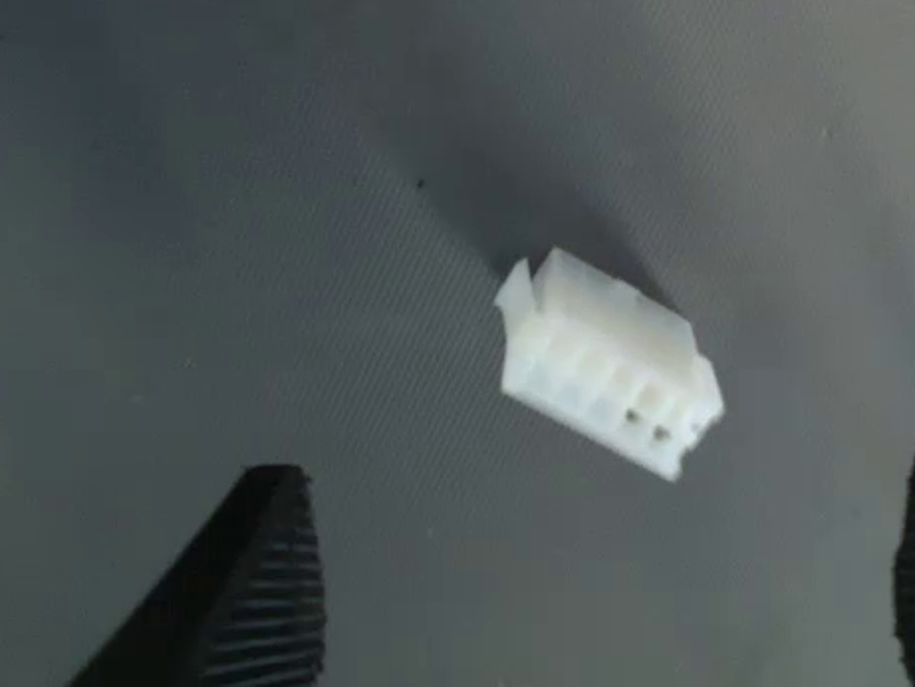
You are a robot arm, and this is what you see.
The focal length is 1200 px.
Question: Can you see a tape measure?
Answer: No

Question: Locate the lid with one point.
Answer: Lid not found

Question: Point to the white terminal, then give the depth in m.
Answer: column 610, row 362, 0.144 m

